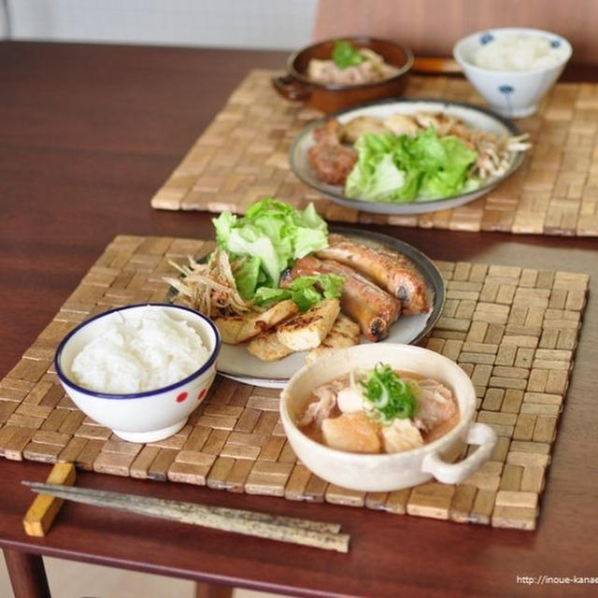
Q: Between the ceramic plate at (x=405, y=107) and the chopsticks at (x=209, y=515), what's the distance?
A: 0.70 metres
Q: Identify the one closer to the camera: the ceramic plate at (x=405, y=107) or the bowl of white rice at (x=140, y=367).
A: the bowl of white rice
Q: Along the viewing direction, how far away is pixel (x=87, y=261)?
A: 1.49 metres
